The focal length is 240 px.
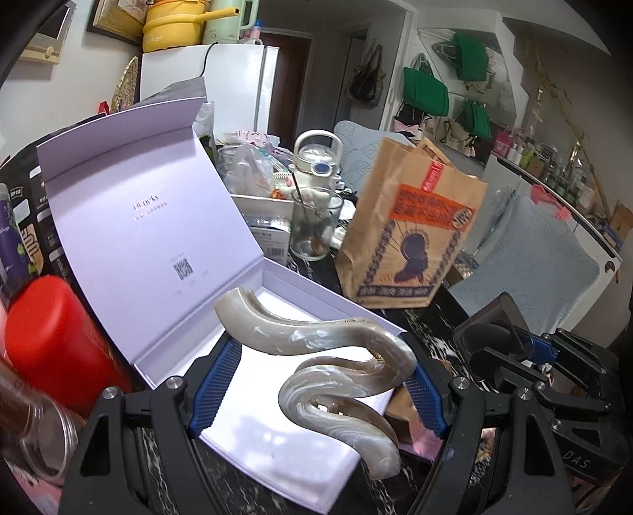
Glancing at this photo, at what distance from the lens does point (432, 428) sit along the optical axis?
0.205ft

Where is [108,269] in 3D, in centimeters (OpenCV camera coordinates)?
(-20.4, 0.1, 17.6)

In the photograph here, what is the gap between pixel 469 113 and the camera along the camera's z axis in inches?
62.69

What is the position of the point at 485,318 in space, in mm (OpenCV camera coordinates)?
(100, 30, 116)

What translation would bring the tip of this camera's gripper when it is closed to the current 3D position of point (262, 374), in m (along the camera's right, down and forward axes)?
(-0.061, 0.087, 0.127)

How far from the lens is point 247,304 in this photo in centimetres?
10.3

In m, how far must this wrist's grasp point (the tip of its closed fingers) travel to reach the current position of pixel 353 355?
0.189

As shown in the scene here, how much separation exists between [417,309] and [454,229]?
15.4cm

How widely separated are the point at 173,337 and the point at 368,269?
0.248 m

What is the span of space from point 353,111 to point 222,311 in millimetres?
2586

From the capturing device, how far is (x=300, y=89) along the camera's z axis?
2997mm

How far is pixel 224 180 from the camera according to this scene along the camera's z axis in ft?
1.233

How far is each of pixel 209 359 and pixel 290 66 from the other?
4.003 metres

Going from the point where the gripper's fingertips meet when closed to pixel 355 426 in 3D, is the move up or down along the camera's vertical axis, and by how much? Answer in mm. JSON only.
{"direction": "down", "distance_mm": 35}

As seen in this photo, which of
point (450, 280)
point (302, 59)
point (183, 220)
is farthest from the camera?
point (302, 59)

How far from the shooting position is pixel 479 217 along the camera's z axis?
1394mm

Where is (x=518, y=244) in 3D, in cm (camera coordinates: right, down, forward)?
(72.1, -8.6, 63.7)

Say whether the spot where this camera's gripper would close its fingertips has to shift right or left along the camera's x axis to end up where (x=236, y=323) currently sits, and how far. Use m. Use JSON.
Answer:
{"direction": "left", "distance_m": 0.034}

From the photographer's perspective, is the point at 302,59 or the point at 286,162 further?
the point at 302,59

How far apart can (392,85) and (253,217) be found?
1814 mm

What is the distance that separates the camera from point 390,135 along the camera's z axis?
2.223 feet

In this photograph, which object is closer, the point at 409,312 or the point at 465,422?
the point at 465,422

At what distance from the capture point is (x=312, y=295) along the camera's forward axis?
1.045 ft

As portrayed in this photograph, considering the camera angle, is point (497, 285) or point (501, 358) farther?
point (497, 285)

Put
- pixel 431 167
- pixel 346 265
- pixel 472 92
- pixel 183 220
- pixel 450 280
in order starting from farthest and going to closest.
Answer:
pixel 472 92, pixel 450 280, pixel 346 265, pixel 183 220, pixel 431 167

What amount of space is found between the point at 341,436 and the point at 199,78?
1.748 feet

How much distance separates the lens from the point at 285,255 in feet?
1.285
